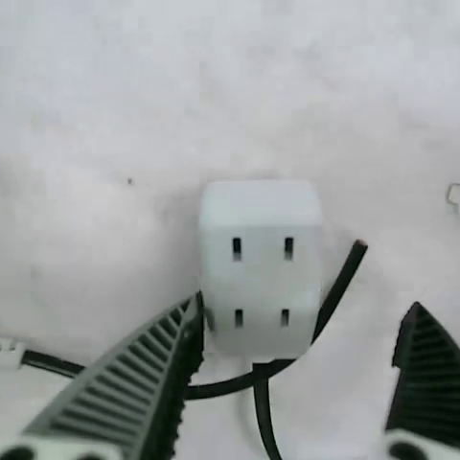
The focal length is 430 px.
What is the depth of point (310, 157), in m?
0.115
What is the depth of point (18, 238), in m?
0.124
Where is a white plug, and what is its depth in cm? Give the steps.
Pixel: (261, 225)
Endpoints: (201, 269), (322, 269)
Size in the image = 322 − 201 = 121 px
Physical size ≈ 3.1 cm
Distance = focal length × physical size ÷ size in the image = 430 × 3.1 ÷ 121 = 11.0 cm
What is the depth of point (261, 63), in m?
0.102
